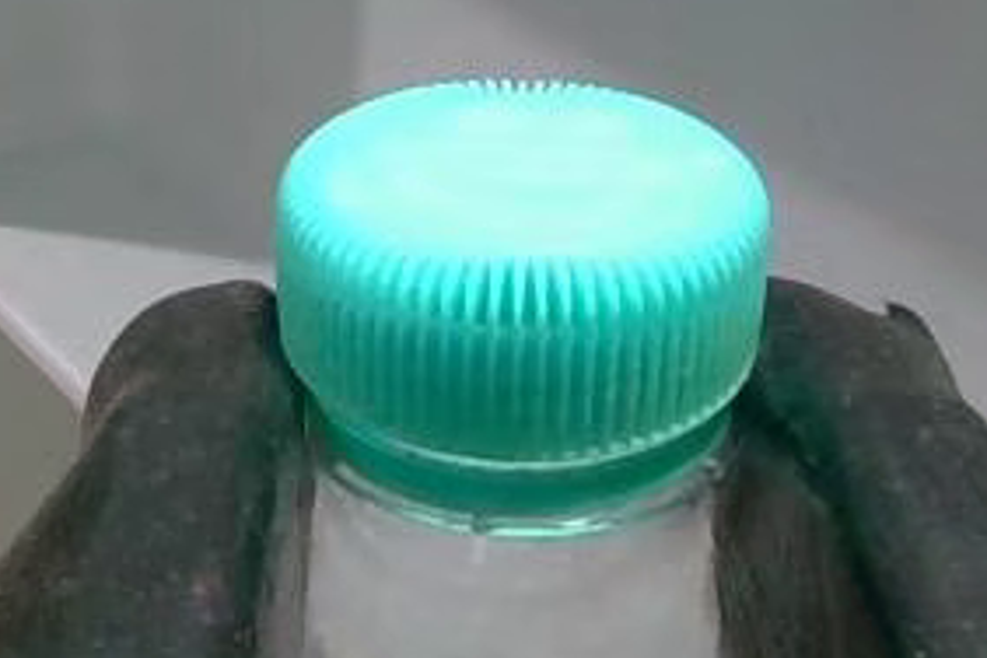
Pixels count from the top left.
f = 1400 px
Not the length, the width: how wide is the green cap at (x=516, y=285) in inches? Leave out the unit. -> 1.1
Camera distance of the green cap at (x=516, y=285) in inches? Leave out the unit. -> 2.8
